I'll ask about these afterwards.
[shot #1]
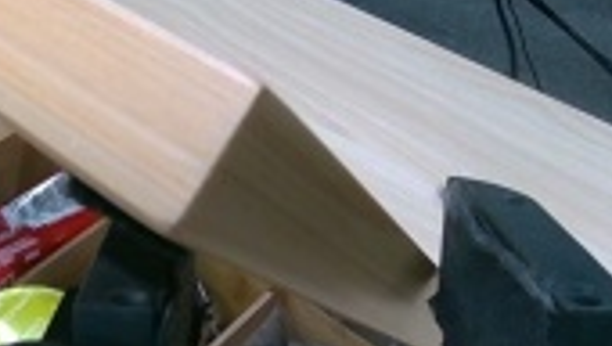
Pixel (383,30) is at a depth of 54 cm.
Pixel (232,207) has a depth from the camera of 7 cm.
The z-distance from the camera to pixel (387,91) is 49 cm.
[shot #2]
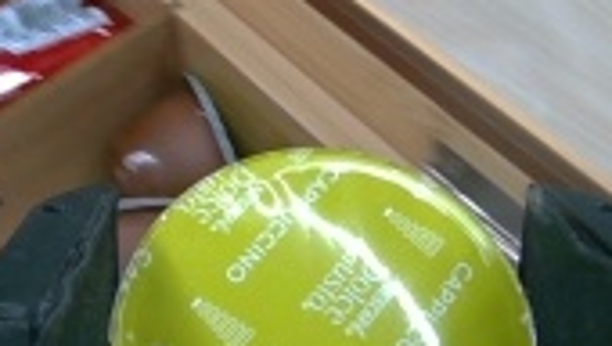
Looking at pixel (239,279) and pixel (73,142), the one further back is pixel (73,142).
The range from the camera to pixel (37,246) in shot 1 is 29 cm.
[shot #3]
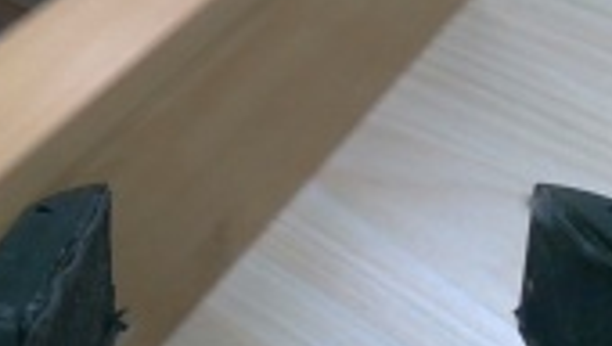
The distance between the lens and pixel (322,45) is 19 cm.
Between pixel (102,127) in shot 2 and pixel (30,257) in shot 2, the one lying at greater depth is pixel (102,127) in shot 2.
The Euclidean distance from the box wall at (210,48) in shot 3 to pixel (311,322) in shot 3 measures 8 cm.
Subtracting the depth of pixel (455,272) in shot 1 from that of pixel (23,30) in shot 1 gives -2 cm.
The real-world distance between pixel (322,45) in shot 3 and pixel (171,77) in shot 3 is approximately 6 cm.
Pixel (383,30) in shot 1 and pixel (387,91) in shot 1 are 7 cm apart.
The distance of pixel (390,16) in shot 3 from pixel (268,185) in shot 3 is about 6 cm.
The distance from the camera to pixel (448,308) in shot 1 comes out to 10 cm.
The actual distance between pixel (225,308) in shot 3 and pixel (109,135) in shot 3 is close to 8 cm.
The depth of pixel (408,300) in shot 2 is 8 cm.
